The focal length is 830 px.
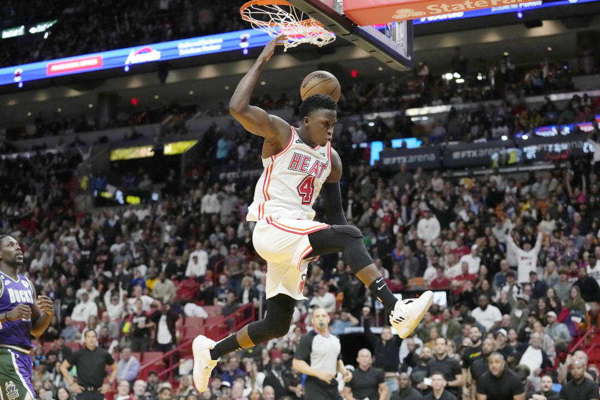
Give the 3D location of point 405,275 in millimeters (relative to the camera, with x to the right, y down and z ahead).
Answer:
(2185, 1563, 17250)

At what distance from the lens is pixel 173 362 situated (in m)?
17.9

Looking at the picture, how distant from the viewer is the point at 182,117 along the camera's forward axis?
110 feet

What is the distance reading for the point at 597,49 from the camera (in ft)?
87.7

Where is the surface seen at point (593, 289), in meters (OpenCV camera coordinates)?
(5.23, 1.60, 14.80)

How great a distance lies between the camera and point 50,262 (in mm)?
24625

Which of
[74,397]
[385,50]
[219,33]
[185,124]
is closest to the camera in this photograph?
[385,50]

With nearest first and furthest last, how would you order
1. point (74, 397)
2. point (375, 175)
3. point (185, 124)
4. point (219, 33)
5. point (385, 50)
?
1. point (385, 50)
2. point (74, 397)
3. point (375, 175)
4. point (219, 33)
5. point (185, 124)

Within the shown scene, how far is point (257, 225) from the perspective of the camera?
21.3 ft

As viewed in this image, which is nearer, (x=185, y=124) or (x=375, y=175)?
(x=375, y=175)

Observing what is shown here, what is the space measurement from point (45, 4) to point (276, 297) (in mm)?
31891

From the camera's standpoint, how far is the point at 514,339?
42.7 ft

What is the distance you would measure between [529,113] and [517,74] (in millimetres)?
5514

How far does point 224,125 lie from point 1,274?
77.8 feet

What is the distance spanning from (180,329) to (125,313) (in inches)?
67.3

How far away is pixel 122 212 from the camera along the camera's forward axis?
27.0 metres

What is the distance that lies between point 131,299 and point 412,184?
763 cm

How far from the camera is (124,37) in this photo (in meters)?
30.9

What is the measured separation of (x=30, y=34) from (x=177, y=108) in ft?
22.2

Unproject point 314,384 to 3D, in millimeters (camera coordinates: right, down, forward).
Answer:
(169, 2225, 10016)

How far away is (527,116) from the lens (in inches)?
939

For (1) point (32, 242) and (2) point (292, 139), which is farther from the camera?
(1) point (32, 242)

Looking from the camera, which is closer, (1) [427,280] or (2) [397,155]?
(1) [427,280]
